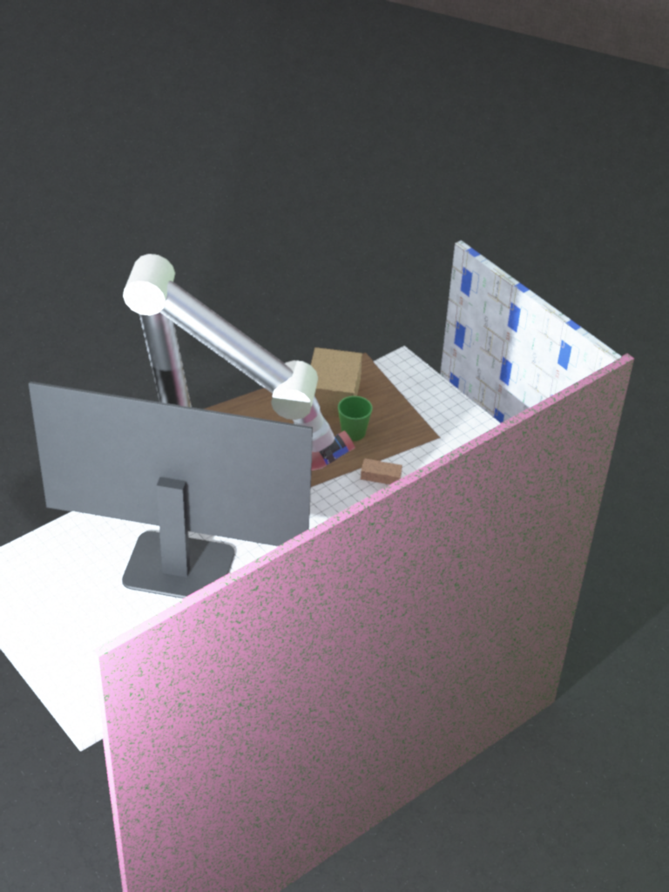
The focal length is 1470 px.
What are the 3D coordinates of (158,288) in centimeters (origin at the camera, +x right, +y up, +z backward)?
(-33.8, 30.3, -282.0)

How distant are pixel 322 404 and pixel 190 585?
0.63m

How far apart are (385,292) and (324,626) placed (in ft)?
8.05

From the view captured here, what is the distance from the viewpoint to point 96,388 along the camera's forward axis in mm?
4761

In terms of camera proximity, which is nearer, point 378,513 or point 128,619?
point 378,513

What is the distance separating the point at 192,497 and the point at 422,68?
3775mm

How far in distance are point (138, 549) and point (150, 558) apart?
40 millimetres

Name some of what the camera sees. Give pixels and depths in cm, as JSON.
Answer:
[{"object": "monitor", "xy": [173, 479], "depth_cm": 299.4}, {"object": "cup", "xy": [354, 416], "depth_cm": 352.1}]

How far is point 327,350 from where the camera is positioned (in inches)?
141.85

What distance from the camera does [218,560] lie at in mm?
3199

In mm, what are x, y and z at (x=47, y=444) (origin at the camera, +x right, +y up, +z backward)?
(-587, 3, -3000)

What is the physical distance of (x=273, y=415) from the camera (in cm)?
355.2

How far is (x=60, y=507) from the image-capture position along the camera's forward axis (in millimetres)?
3126

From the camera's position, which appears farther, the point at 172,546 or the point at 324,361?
the point at 324,361

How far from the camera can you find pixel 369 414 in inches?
135.66

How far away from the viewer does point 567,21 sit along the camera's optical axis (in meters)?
6.43

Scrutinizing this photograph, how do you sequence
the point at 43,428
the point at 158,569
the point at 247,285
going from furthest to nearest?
1. the point at 247,285
2. the point at 158,569
3. the point at 43,428

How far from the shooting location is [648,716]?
390.3cm
